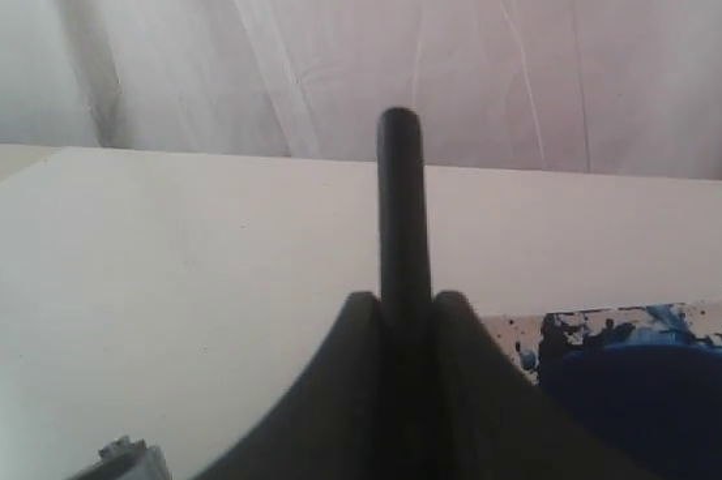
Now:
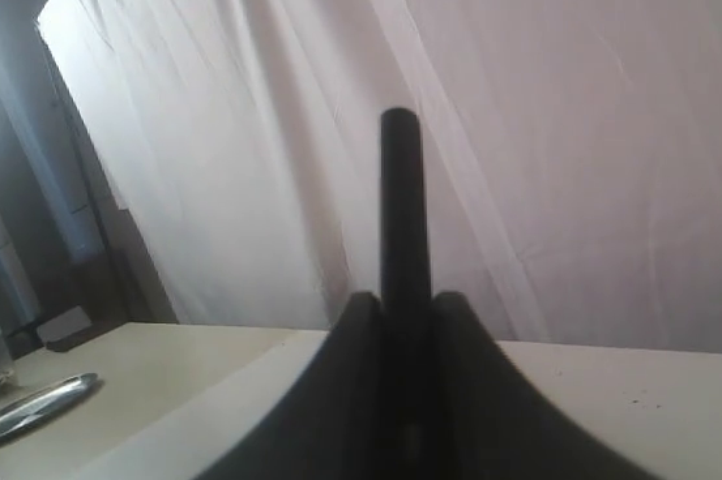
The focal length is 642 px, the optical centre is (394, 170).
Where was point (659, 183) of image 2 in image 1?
[428, 16]
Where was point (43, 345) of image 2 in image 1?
out of view
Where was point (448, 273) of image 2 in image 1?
[228, 95]
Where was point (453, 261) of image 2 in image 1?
[234, 83]
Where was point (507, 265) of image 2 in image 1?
[286, 89]
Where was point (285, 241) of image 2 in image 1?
[43, 54]
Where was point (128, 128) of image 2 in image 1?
out of view
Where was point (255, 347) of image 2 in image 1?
[11, 166]
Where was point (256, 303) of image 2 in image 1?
[11, 121]
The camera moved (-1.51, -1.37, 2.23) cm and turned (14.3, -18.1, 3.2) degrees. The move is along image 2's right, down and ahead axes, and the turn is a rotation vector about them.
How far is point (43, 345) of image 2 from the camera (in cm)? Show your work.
Match in image 1: out of view, so can't triangulate
Depth by eye ≈ 209.6 cm
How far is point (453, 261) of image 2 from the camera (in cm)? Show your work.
Match in image 1: (234, 83)
Lens distortion: small
With the camera's turn undone = (234, 83) rotated by (-14.3, 18.1, -3.2) degrees = (441, 249)
Parallax in x = 441 − 453 = -12 px
Pixels from centre = 441 − 394 = 47 px
Depth = (focal length × move right − pixels from centre × move ahead) / parallax = (642 × (-1.51) − 47 × 2.23) / (-12) = (-969.42 − 104.81) / (-12) = -1074.23 / (-12) = 89.5 cm
